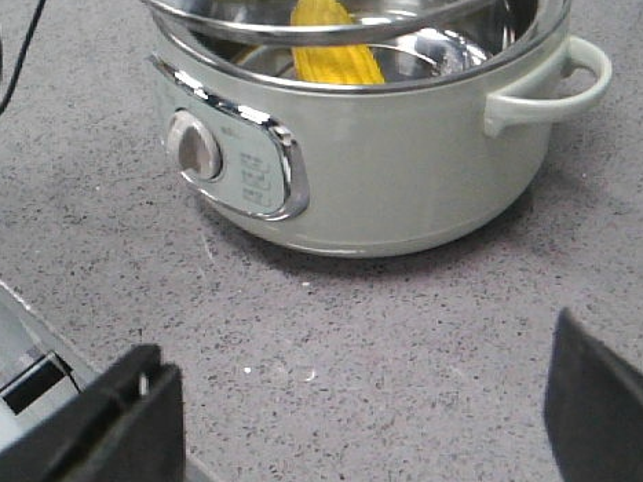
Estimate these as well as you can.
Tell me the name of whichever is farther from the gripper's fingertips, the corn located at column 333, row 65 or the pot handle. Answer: the corn
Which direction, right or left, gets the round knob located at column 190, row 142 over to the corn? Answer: right
